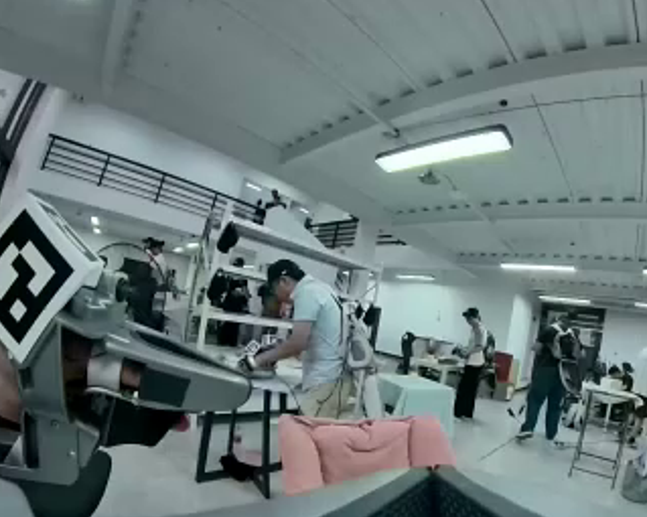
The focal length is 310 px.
Q: Could you estimate how far the surface at [216, 236] is from the camera in m? No need to be exact. Format: JSON
A: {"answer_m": 3.2}
Q: Which sits further from the lens, the surface at [512, 258] or the surface at [611, 195]? Format: JSON
A: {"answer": "surface at [512, 258]"}
Q: Checking: how far is the surface at [216, 236] from the surface at [633, 465] in m? No need to be exact. Format: JSON
A: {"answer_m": 4.5}
Q: Between the surface at [611, 195] and the surface at [258, 94], how far is it in m? No need to be exact. Format: JSON
A: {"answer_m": 3.6}
